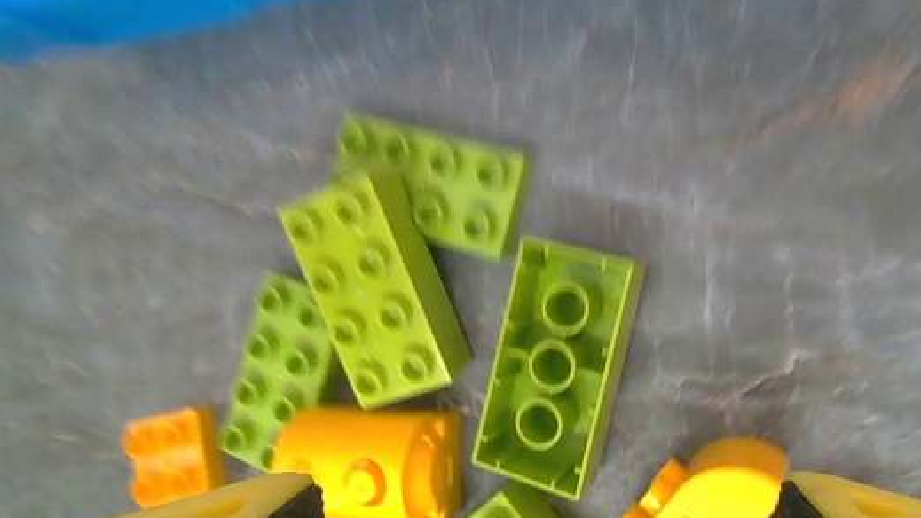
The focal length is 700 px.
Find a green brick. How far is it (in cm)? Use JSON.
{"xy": [369, 270], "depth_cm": 19.7}
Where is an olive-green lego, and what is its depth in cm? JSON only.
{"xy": [570, 306], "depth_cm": 18.8}
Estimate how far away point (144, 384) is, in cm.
25.8
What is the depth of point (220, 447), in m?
0.24
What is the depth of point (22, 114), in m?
0.28
